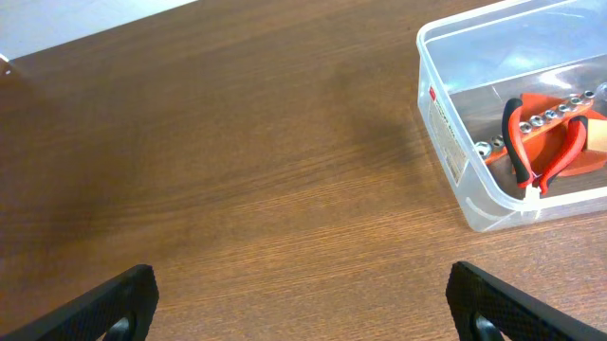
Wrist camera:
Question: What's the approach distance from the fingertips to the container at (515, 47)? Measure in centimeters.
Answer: About 26.5 centimeters, forward only.

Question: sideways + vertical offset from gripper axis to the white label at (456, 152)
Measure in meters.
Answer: Shift 0.122 meters right and 0.022 meters down.

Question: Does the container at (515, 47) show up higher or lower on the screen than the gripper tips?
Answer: The container at (515, 47) is higher in the image.

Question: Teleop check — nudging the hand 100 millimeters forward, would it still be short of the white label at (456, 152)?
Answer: Yes

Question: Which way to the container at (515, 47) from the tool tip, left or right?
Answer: I'm going with right.

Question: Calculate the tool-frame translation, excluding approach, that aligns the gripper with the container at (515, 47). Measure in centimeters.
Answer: You'd move 21.5 centimeters right and 4.9 centimeters up.

